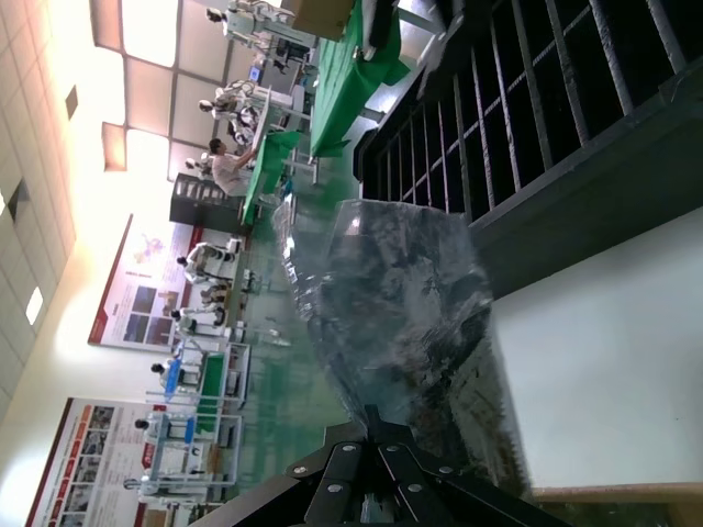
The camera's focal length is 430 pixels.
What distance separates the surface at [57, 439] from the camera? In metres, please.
~6.253 metres
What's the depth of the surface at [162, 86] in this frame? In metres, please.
~7.074 metres
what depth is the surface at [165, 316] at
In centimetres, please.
~737.7 centimetres
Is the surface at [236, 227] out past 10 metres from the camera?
Nope
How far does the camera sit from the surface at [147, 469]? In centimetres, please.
~608.5 centimetres
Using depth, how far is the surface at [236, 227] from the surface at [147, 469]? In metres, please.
~4.093 metres
